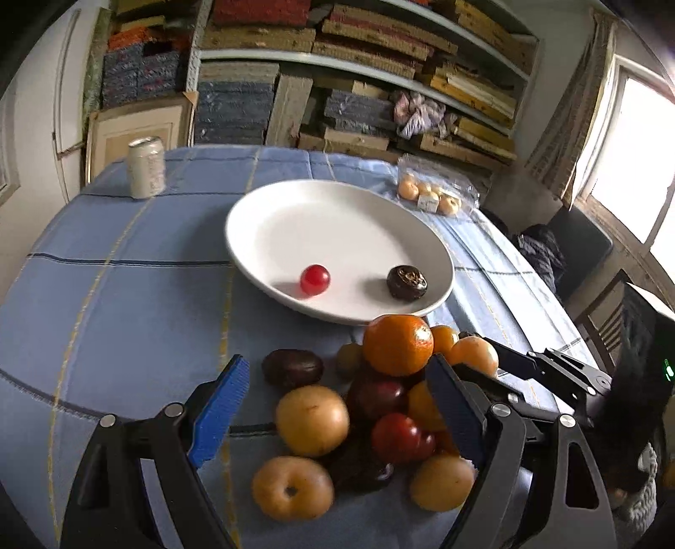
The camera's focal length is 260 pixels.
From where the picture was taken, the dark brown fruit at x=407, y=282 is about 24.2 centimeters away.
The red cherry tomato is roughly 2.9 centimeters across.
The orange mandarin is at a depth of 15.1 centimeters.
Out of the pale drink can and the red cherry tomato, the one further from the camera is the pale drink can.
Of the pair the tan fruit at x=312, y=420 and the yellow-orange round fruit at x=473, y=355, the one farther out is the yellow-orange round fruit.
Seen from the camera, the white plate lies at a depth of 28.5 centimeters.
